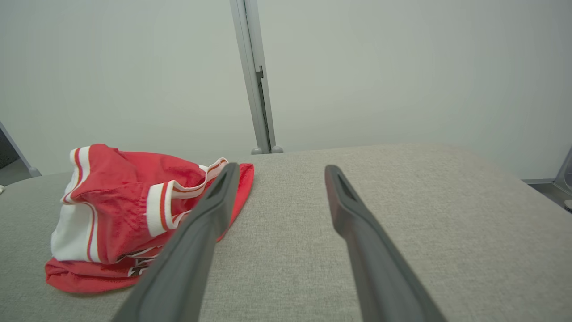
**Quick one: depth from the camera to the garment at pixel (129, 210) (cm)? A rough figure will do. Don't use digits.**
Sixteen centimetres

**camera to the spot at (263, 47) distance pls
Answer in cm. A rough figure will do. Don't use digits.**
Fifty-nine centimetres

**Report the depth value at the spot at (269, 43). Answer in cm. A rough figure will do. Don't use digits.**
Fifty-nine centimetres

